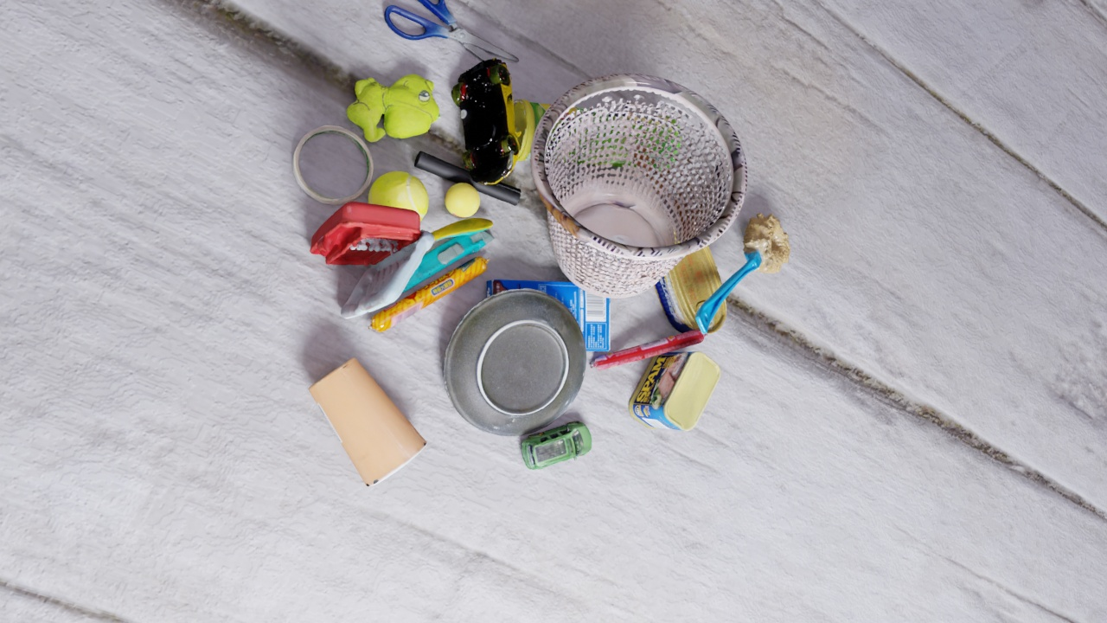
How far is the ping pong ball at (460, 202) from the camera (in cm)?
92.1
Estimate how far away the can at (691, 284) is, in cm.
103.4
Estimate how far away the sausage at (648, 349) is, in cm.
99.9
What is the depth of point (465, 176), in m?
0.93
